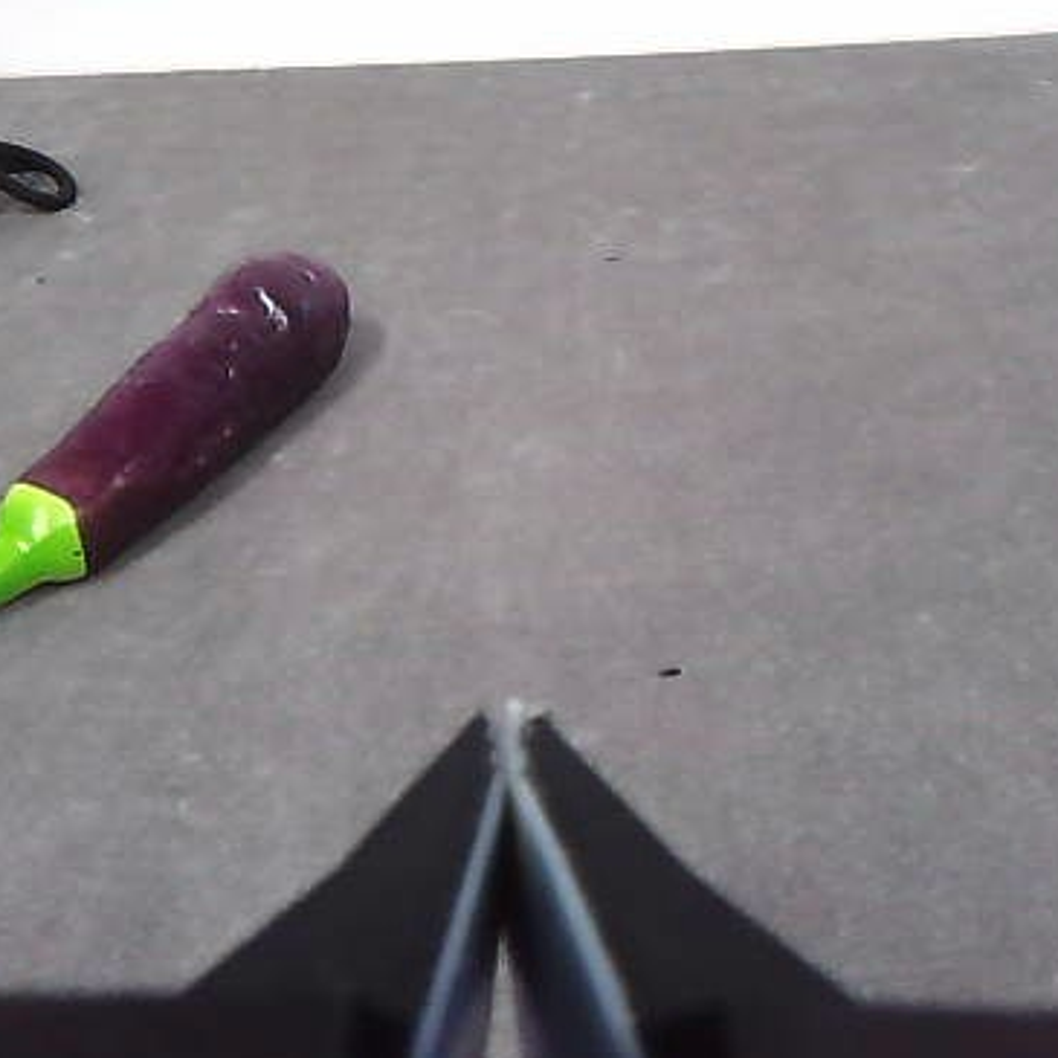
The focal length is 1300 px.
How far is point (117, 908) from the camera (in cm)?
25.9
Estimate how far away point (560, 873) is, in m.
0.094
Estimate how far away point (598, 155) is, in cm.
61.2
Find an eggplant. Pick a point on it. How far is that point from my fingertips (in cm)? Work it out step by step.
Where the fingertips would meet: at (518, 742), depth ≈ 13.4 cm
Eggplant: at (259, 343), depth ≈ 38.8 cm
Ahead = object depth - fingertip depth = 38.8 - 13.4 = 25.4 cm
Right of the fingertips ≈ -7.7 cm
Down from the fingertips ≈ -7.0 cm
Straight-line distance = √(ahead² + right² + down²) = √(25.4² + (-7.7)² + (-7.0)²) = 27.4 cm
